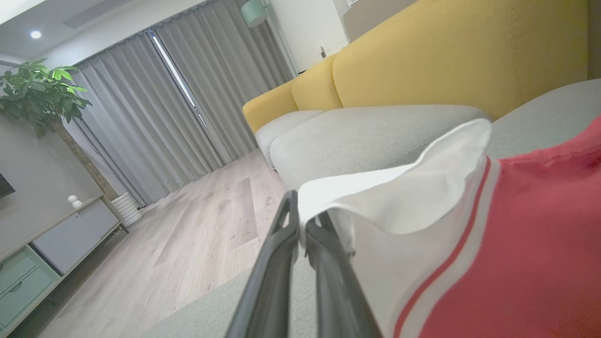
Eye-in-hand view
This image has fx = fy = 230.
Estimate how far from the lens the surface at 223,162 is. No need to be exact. about 12 feet
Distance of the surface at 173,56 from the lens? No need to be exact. about 10 feet
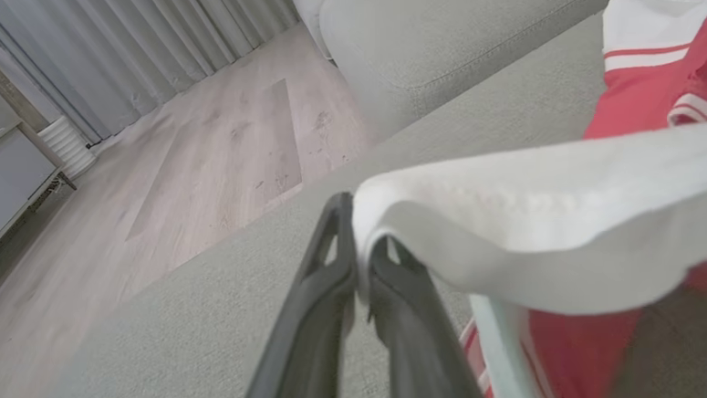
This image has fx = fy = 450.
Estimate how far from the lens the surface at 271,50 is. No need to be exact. about 10 feet
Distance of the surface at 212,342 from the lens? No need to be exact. about 1 foot
